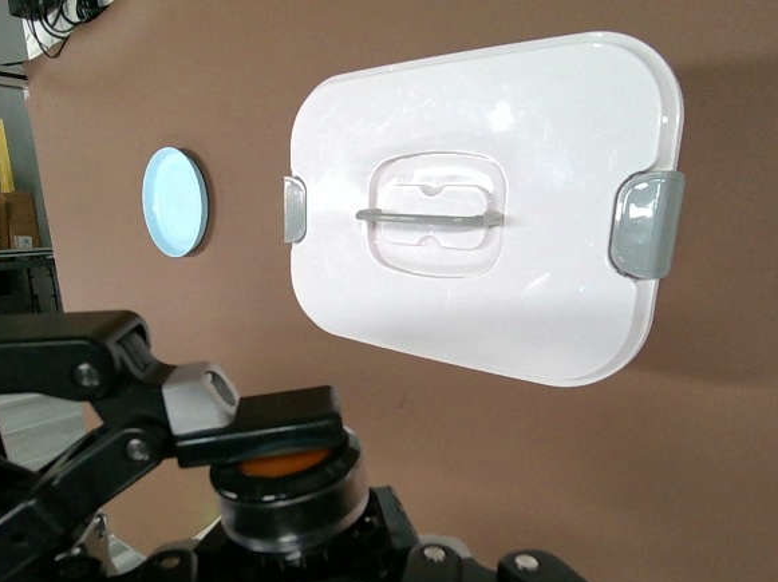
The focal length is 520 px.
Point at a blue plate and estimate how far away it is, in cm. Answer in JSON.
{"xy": [176, 200], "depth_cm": 89.6}
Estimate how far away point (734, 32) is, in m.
0.397
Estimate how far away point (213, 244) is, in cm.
86.9
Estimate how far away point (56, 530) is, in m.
0.108
